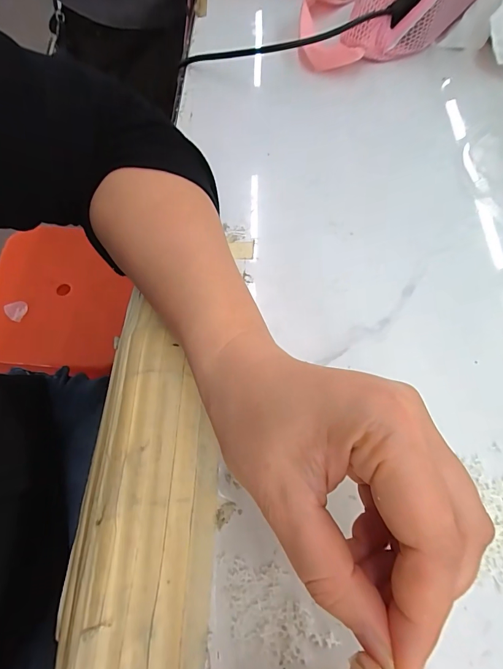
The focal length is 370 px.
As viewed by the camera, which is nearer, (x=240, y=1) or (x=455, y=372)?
(x=455, y=372)

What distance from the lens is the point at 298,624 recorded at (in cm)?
17.9

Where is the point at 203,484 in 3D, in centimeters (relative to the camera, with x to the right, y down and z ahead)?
(-2.8, 8.3, 20.3)

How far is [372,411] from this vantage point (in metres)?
0.123

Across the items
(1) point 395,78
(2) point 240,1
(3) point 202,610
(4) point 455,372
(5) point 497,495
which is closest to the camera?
(3) point 202,610

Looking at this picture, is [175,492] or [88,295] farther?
[88,295]

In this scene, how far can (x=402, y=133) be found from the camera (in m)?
0.410

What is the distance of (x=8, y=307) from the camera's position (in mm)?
571

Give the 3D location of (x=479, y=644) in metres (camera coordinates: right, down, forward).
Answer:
(0.107, 0.147, 0.181)

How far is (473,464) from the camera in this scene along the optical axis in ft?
0.701

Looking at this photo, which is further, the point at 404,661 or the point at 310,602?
the point at 310,602

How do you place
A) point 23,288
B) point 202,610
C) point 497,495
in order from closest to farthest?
point 202,610, point 497,495, point 23,288

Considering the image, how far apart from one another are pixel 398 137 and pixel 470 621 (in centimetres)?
42.9

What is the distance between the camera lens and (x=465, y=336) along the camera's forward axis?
0.247 meters

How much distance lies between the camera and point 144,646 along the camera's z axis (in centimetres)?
16.8

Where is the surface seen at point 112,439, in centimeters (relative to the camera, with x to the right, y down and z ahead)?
(-8.2, 6.2, 21.1)

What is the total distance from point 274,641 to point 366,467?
11.9 centimetres

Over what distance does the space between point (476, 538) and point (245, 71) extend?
389 mm

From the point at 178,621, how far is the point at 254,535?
52 mm

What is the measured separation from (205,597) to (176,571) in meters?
0.019

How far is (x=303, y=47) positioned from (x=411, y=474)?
1.195 feet

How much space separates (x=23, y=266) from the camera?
0.581 m

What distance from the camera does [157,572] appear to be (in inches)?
7.09
